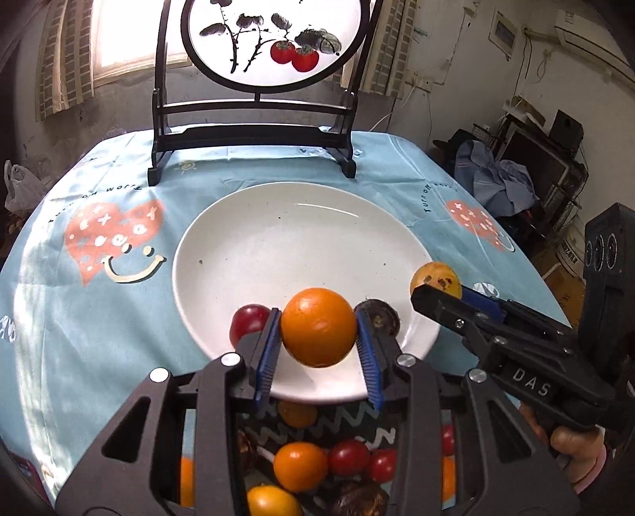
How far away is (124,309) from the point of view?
169mm

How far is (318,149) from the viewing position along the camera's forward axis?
1.644 feet

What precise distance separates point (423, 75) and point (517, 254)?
3.442 ft

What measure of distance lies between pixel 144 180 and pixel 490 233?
613mm

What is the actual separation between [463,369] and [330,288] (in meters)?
0.166

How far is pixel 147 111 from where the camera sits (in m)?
0.706

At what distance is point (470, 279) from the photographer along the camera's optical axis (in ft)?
0.887

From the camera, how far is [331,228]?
0.982 feet

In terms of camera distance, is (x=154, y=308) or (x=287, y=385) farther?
(x=154, y=308)

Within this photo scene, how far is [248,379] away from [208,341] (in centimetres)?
9.6

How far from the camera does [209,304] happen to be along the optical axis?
19.2 centimetres

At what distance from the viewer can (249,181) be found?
1.102 ft

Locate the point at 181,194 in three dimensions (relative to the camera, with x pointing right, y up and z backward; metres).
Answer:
(-0.186, 0.078, -0.291)

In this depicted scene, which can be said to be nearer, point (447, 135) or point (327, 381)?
point (327, 381)

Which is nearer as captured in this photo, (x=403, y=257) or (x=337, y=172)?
(x=403, y=257)

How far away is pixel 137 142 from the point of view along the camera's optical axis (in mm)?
405

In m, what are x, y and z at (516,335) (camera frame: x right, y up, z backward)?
(0.094, -0.040, -0.081)
